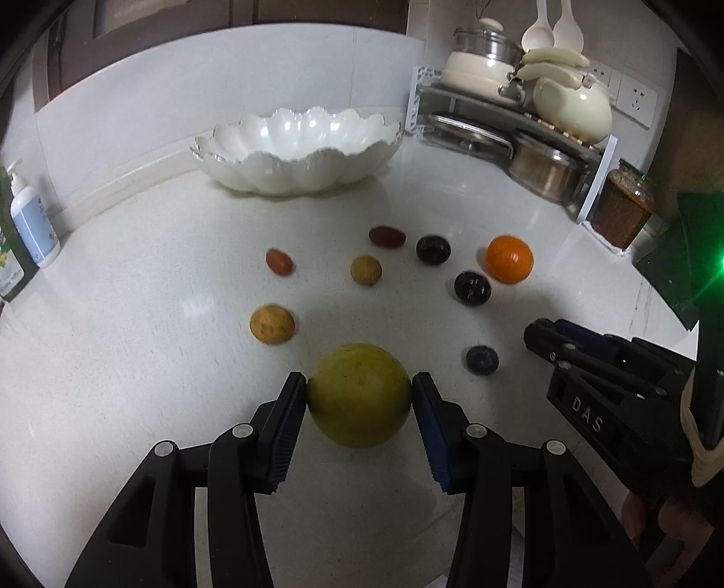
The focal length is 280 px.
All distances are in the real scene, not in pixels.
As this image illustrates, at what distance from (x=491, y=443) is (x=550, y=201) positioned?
483 mm

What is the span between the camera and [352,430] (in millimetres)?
101

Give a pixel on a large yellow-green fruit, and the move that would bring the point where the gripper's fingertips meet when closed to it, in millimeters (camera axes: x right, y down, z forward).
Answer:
[359,394], offset (0, -2, -31)

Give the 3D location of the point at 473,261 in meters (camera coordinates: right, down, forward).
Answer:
(0.106, -0.042, 0.241)

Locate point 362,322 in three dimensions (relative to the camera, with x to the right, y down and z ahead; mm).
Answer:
(2, 11, 187)

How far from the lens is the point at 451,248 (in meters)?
0.250

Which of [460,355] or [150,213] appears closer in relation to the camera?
[460,355]

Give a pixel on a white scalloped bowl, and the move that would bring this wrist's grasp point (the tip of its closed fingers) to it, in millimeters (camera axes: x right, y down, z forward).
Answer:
(254,165), offset (-99, -168, 95)

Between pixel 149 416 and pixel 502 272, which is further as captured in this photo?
pixel 502 272

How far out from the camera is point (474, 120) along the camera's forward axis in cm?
52.0

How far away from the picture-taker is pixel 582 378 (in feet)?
0.290

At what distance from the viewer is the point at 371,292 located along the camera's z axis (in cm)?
20.7

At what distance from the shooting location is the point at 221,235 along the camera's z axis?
0.246m

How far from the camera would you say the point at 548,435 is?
13.5 centimetres

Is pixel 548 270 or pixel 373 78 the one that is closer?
pixel 548 270

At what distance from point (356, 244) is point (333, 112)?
388mm

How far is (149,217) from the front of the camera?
0.274 meters

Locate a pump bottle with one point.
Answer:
(34, 222)

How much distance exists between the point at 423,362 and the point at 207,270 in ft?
0.618

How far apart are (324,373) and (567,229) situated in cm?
41.4
